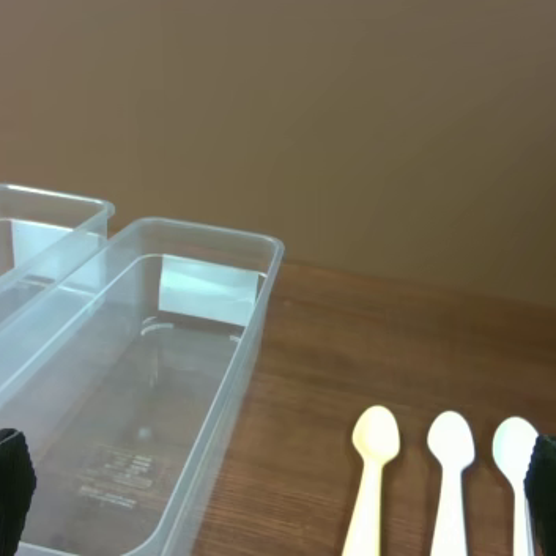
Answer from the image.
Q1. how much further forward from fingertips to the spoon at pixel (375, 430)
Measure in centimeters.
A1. 21.2 cm

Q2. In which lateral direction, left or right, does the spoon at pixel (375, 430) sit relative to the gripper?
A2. Right

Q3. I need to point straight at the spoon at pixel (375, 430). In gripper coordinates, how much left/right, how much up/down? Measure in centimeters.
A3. Right by 6.7 cm, down by 18.3 cm

